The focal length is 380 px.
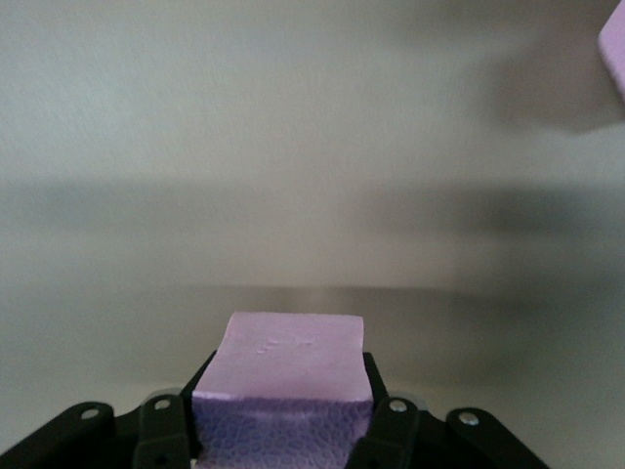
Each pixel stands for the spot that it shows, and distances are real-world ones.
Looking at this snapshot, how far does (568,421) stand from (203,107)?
1.067 ft

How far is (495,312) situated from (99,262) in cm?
26.2

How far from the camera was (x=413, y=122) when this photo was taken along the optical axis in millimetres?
223

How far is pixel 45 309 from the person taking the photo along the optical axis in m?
0.251

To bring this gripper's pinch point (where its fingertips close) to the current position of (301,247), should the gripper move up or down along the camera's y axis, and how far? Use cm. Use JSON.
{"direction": "up", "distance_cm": 5.7}

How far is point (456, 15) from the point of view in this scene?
0.209 metres

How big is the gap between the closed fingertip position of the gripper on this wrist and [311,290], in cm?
8.8

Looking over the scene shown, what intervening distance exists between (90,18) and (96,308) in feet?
0.578

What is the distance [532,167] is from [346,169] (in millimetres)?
113

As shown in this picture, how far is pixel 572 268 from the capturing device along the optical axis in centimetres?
24.2

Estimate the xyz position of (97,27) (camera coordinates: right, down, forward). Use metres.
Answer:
(-0.123, -0.119, 0.212)

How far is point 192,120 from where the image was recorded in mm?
223

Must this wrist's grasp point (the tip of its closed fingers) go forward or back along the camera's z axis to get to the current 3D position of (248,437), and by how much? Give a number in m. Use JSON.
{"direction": "back", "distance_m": 0.044}

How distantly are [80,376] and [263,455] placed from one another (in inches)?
8.11

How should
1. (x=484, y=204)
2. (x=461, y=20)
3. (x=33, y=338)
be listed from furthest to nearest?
(x=33, y=338) > (x=484, y=204) > (x=461, y=20)

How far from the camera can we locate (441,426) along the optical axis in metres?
0.112

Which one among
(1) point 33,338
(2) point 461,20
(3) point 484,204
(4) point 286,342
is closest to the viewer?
(4) point 286,342

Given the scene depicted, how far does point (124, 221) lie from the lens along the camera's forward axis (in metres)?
0.237

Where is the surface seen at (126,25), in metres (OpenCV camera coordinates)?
(-0.107, -0.120, 0.211)

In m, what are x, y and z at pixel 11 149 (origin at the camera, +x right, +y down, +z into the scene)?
(-0.185, -0.054, 0.228)

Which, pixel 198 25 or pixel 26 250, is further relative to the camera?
pixel 26 250

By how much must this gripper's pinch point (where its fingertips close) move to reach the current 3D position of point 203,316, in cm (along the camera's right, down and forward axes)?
(-6.4, -1.1, 8.8)

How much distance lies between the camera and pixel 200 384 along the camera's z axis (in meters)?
0.127

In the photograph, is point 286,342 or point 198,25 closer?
point 286,342

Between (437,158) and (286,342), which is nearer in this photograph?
(286,342)

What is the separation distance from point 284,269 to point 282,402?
0.429 ft

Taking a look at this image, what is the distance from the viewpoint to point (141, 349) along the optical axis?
0.258 meters
